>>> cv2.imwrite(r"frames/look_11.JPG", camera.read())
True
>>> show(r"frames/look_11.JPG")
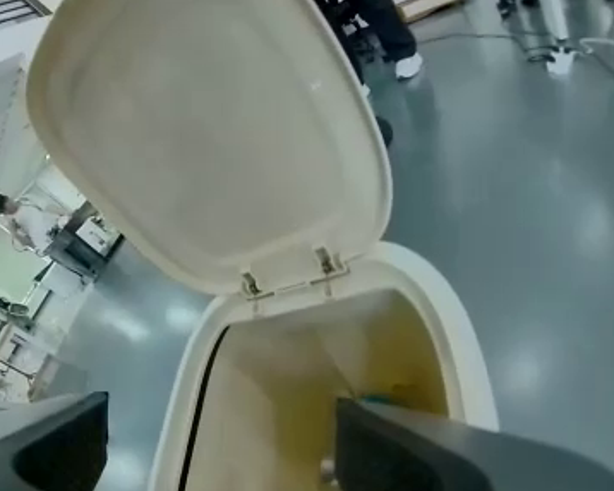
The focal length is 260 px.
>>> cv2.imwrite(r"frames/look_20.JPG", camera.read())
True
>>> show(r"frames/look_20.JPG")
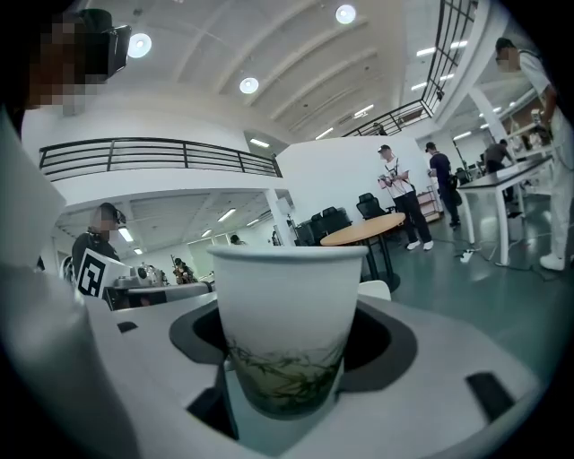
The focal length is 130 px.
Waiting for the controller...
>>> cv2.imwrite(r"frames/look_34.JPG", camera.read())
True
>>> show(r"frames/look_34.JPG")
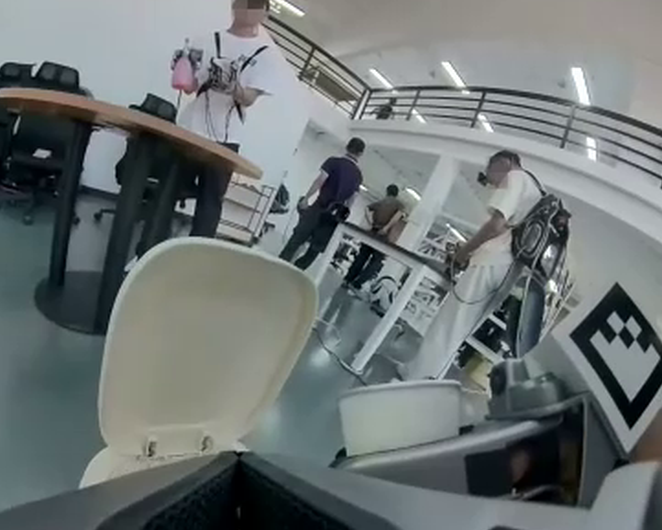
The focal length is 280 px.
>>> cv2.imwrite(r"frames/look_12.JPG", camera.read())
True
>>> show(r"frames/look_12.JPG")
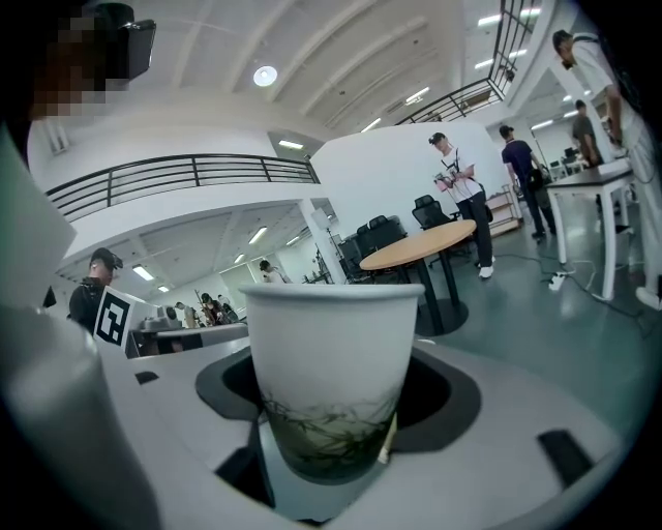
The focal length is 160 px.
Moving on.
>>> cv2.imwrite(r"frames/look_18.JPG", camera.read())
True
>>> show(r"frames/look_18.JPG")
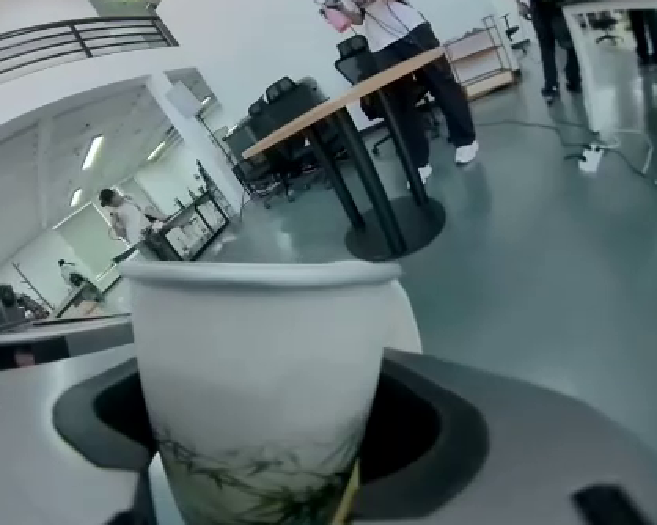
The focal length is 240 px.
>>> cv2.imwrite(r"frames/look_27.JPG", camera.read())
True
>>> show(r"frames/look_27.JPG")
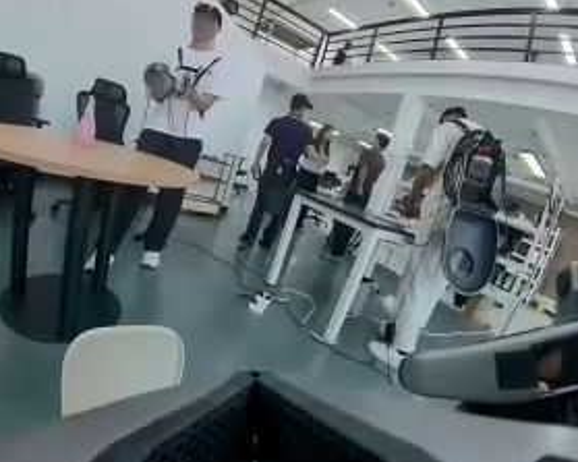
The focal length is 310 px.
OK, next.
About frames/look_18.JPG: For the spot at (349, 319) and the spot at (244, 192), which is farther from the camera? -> The spot at (244, 192)
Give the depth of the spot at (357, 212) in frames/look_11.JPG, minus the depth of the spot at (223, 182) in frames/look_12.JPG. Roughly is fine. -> -2.20 m
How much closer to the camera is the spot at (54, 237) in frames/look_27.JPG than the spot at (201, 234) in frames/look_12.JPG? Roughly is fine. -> 1.23 m
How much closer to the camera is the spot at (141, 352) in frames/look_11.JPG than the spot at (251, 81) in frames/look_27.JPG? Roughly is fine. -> 2.54 m
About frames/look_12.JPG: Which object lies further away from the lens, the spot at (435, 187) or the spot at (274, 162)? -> The spot at (274, 162)
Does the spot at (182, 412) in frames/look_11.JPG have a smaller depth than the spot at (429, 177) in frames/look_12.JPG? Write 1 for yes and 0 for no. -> 1
